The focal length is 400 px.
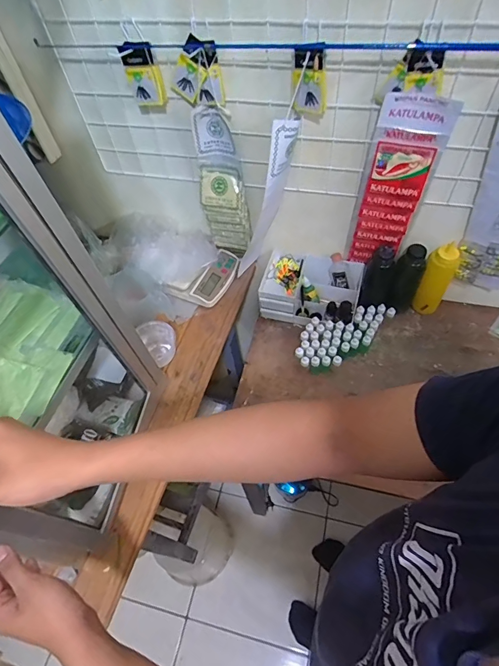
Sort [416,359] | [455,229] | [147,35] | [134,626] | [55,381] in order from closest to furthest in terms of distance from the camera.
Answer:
1. [55,381]
2. [147,35]
3. [455,229]
4. [416,359]
5. [134,626]

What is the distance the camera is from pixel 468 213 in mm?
760

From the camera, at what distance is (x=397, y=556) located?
0.318m

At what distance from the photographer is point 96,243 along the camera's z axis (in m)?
0.866

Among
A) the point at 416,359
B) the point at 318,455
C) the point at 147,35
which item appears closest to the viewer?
the point at 318,455

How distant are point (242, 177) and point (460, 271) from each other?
513mm

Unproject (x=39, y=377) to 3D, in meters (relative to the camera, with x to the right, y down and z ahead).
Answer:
(-0.291, 0.061, 0.547)

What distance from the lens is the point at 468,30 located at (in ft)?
1.813

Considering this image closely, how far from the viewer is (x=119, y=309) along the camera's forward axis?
600 millimetres

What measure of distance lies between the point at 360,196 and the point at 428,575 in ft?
2.235

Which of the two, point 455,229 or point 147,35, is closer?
point 147,35

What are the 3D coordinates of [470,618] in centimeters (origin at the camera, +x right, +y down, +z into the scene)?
(12.4, 16.1, 22.3)

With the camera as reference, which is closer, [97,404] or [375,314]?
[97,404]

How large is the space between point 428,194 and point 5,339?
30.23 inches

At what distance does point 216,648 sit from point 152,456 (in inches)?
46.53

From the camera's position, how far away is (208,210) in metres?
0.865

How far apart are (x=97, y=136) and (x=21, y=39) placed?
185 mm

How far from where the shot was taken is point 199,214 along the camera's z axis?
0.931 m

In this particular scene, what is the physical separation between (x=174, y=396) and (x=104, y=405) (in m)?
0.137

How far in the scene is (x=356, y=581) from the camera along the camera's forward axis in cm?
38.8

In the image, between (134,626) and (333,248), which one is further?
(134,626)

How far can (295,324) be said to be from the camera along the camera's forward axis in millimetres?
963

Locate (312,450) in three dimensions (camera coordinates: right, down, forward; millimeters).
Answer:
(59, 111, 375)
